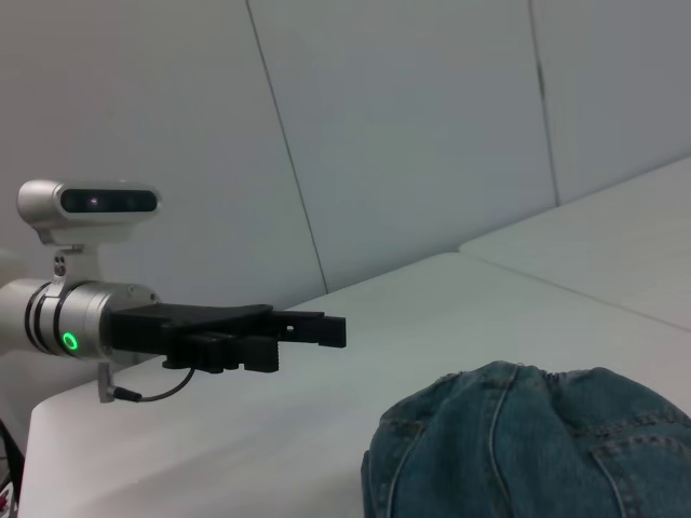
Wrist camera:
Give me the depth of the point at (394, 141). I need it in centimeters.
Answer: 87.6
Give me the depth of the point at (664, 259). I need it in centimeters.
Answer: 73.1
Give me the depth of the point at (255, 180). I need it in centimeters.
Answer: 82.8
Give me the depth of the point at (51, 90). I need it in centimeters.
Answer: 72.3
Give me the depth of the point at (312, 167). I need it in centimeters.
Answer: 84.9
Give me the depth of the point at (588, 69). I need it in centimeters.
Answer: 94.3
